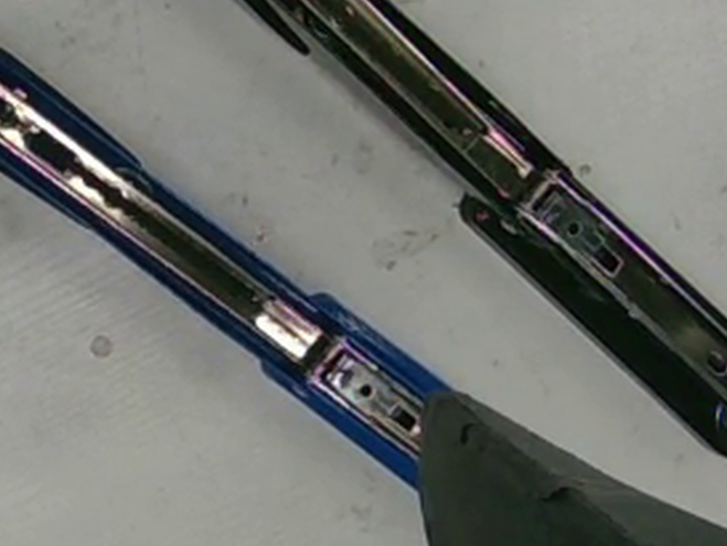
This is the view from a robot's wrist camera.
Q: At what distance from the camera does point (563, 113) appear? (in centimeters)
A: around 38.9 centimeters
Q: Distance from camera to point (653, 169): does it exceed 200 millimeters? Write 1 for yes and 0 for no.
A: 1
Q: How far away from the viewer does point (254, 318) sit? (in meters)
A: around 0.342 meters
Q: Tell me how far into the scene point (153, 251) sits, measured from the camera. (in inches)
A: around 12.8 inches
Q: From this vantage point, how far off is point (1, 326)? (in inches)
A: around 13.3 inches
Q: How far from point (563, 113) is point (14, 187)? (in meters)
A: around 0.176 meters
